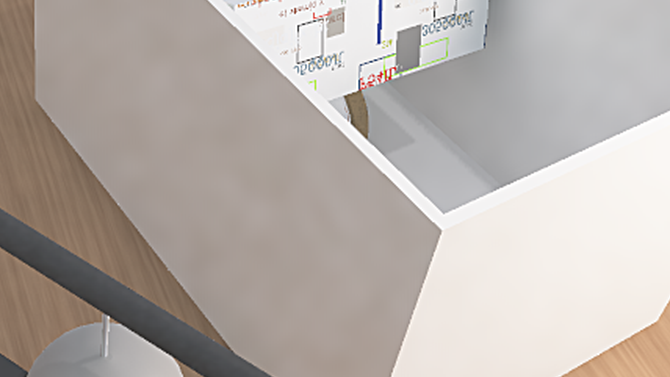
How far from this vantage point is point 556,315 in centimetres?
65.5

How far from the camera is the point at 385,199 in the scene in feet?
1.704

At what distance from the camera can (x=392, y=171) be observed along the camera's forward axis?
0.516 meters

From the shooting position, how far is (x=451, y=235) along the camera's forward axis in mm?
503

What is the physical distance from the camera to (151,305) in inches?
15.96

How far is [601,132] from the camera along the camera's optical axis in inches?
29.74

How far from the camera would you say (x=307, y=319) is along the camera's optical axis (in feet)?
2.015

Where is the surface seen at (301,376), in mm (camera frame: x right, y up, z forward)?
(-19, -105, 642)

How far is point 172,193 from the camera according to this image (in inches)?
27.38

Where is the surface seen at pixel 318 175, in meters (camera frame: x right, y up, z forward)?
(-0.008, 0.006, 0.557)

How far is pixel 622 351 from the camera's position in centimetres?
76.4
